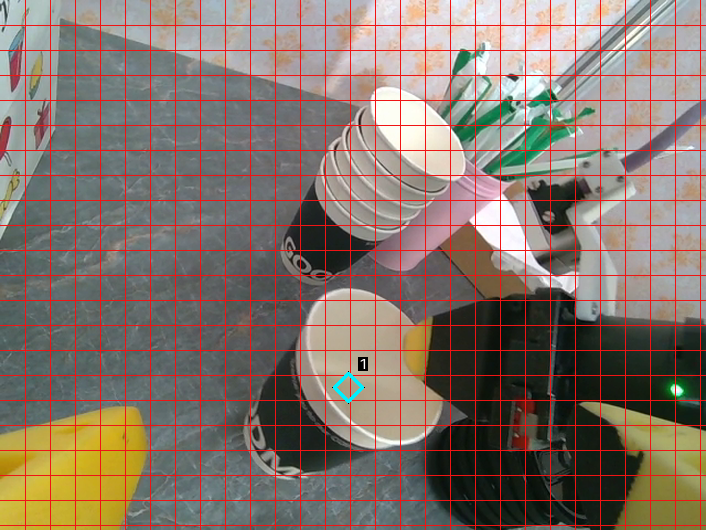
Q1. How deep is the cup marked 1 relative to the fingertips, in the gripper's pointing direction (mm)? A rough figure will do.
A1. 126

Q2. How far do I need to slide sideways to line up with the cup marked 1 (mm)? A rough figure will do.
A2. 3 to the left

